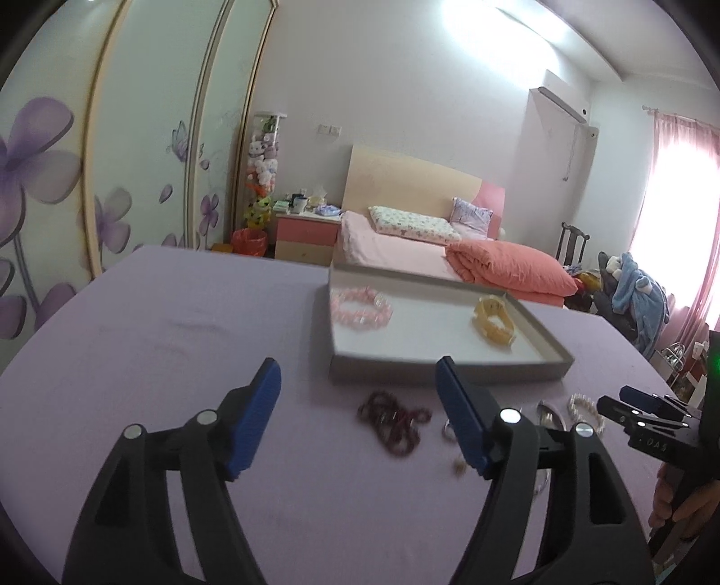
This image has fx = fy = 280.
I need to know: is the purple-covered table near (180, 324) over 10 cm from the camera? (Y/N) Y
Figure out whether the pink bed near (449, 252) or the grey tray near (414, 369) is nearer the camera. grey tray
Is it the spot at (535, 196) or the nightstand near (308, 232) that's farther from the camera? spot at (535, 196)
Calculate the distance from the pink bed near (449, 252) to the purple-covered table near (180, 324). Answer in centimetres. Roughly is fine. 161
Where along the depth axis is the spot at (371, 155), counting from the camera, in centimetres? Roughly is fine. 197
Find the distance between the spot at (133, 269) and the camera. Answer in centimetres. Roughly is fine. 32
